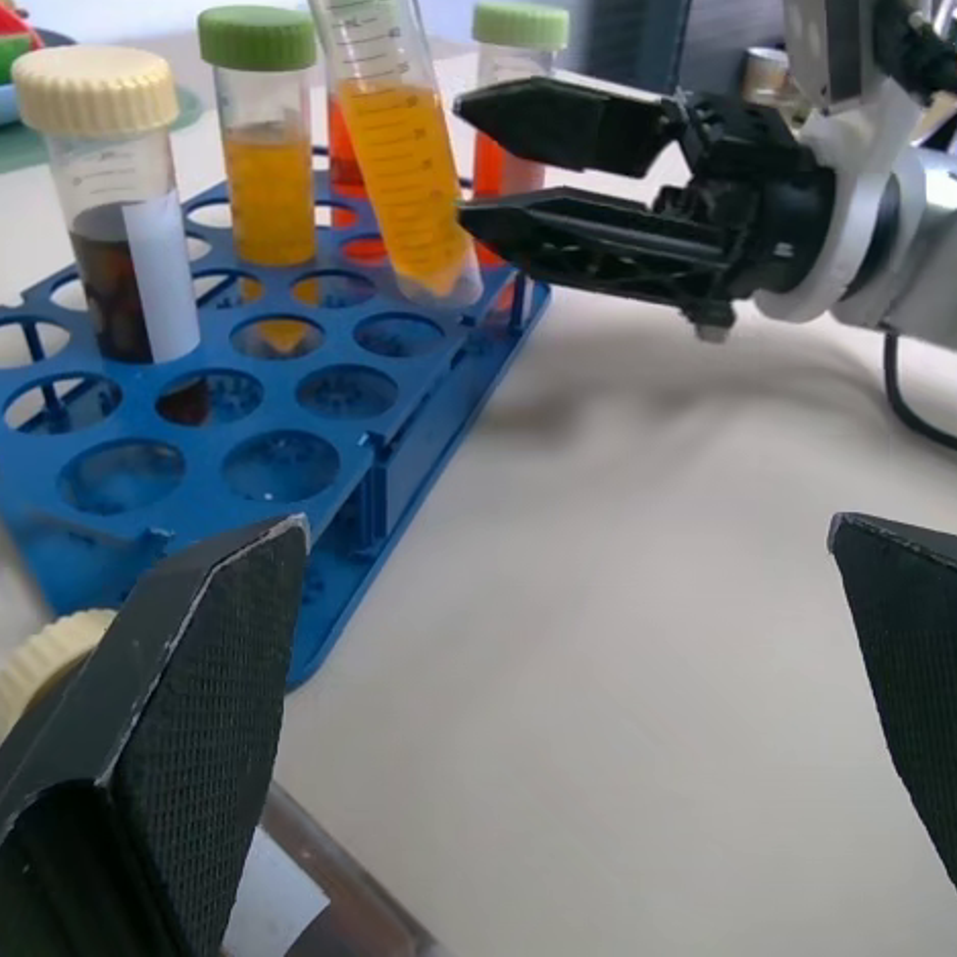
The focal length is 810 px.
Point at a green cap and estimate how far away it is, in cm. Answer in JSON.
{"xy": [505, 23], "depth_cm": 27.0}
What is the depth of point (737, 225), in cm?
25.0
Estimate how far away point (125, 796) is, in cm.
5.8
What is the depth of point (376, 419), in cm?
21.3
